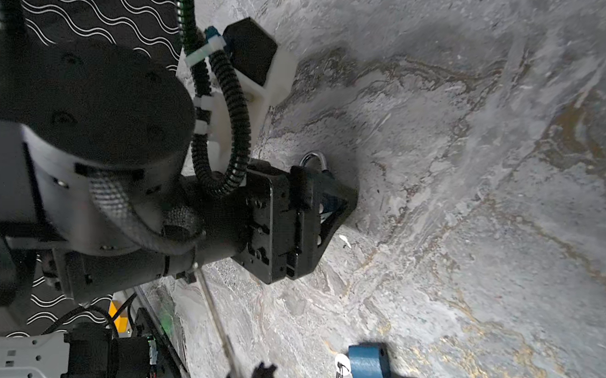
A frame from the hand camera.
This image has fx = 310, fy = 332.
Measured from the camera, is pixel x=527, y=358 farther than pixel x=283, y=153?
Answer: Nope.
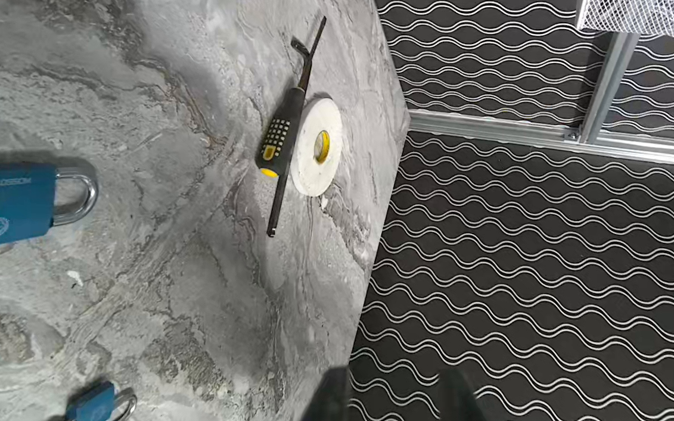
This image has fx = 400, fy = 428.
Measured from the camera, is pixel x=425, y=174 farther than pixel x=106, y=387?
Answer: Yep.
